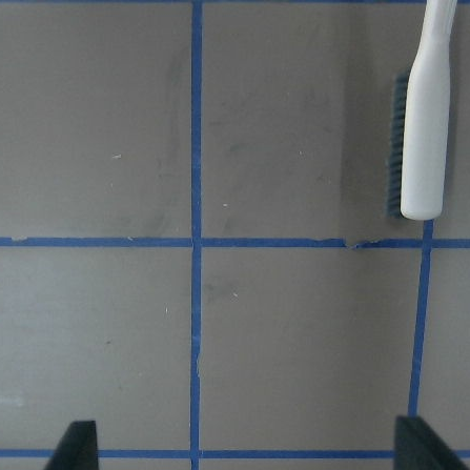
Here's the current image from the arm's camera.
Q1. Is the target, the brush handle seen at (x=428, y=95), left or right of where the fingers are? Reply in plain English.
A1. The brush handle seen at (x=428, y=95) is positioned to the gripper's right.

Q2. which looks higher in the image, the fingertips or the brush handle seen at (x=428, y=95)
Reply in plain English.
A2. In the image, the brush handle seen at (x=428, y=95) appears higher than the fingertips.

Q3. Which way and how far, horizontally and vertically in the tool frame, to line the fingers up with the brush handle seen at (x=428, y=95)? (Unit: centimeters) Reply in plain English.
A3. The in-plane displacement from the gripper axis to the brush handle seen at (x=428, y=95) amounts to 17.7 cm right and 16.7 cm up.

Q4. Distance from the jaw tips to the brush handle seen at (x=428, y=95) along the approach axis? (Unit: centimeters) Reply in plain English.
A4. The gripper's remaining advance to be level with the brush handle seen at (x=428, y=95) is 28.3 cm.

